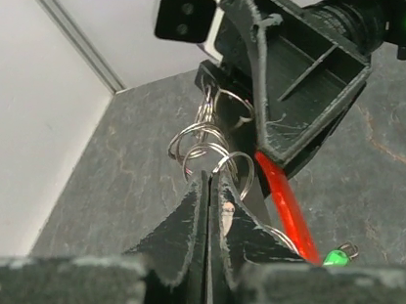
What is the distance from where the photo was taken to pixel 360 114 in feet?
1.98

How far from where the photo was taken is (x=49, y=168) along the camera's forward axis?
2.850 ft

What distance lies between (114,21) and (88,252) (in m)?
0.51

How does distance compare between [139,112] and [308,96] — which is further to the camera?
[139,112]

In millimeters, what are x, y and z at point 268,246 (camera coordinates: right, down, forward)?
(13, 19, 85)

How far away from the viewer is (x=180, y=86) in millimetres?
904

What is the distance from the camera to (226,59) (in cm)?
28.8

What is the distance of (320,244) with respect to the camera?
50.3 cm

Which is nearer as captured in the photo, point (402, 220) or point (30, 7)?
point (402, 220)

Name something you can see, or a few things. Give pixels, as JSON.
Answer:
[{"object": "red tag", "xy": [284, 209]}, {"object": "keyring", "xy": [214, 147]}]

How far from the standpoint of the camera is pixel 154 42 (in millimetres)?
942

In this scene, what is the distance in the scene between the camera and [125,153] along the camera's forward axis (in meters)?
0.83

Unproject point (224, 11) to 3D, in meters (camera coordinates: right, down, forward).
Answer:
(0.013, -0.087, 0.257)

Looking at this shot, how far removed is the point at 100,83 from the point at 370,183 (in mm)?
714

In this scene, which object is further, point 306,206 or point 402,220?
point 306,206

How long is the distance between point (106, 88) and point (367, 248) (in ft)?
2.49

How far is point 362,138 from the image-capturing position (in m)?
0.57

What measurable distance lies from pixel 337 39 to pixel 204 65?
0.10m
